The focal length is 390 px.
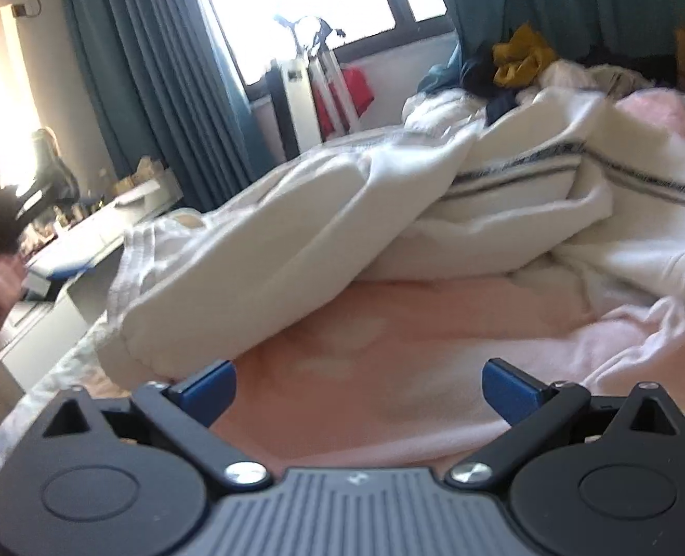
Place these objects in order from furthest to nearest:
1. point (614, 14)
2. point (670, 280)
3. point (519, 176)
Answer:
1. point (614, 14)
2. point (519, 176)
3. point (670, 280)

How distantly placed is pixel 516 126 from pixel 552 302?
0.532ft

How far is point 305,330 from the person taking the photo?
1.065ft

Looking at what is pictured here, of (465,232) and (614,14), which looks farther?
(614,14)

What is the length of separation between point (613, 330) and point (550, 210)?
0.117 m

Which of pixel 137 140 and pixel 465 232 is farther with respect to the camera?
pixel 137 140

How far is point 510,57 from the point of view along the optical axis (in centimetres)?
107.5

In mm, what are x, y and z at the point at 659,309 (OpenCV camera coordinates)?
(177, 18, 167)

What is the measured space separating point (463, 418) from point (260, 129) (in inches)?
72.68

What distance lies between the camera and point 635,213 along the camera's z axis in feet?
0.939

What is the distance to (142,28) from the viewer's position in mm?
1543

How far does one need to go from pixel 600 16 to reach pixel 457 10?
668 millimetres

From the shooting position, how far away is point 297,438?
0.243m

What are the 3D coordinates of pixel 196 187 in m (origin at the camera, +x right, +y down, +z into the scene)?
(-0.774, -0.477, 1.935)

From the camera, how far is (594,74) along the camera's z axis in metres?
0.888

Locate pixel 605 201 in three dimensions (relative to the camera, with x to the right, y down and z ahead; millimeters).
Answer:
(224, -66, 278)

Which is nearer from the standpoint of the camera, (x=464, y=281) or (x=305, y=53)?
(x=464, y=281)

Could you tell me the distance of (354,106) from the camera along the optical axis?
1484 millimetres

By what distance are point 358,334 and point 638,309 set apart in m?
0.204

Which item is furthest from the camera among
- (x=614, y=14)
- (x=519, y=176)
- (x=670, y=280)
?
(x=614, y=14)

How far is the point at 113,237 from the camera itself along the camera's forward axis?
1415 mm

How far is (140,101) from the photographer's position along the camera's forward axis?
1.802 metres

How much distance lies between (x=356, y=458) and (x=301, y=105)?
1.040 meters
